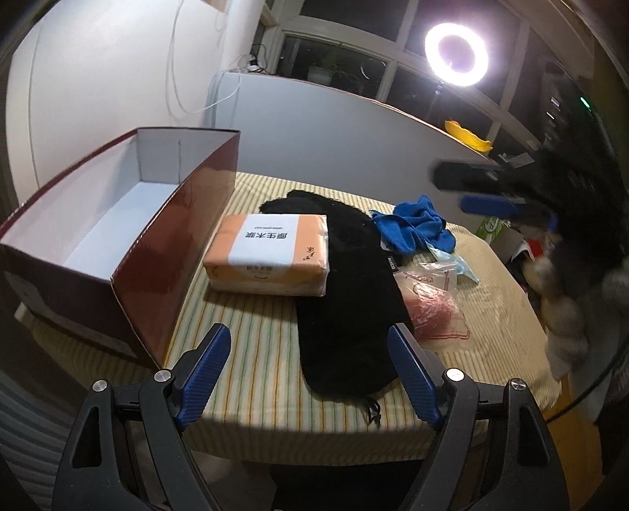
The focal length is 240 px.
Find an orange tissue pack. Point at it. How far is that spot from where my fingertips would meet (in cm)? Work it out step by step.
Where the fingertips would meet: at (309, 324), depth ≈ 13.1 cm
Orange tissue pack: at (271, 253), depth ≈ 19.4 cm
Ahead = object depth - fingertip depth = 19.4 - 13.1 = 6.3 cm
Right of the fingertips ≈ -3.0 cm
Down from the fingertips ≈ -4.1 cm
Straight-line distance = √(ahead² + right² + down²) = √(6.3² + (-3.0)² + (-4.1)²) = 8.1 cm
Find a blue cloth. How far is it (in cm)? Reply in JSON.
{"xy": [413, 230], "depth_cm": 31.9}
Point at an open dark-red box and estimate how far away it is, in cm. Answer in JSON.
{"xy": [117, 235], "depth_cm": 23.2}
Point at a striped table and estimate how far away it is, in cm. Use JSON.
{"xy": [251, 346], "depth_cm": 18.3}
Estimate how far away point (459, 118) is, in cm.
116.0
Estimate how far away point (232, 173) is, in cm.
32.1
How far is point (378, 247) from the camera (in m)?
0.293
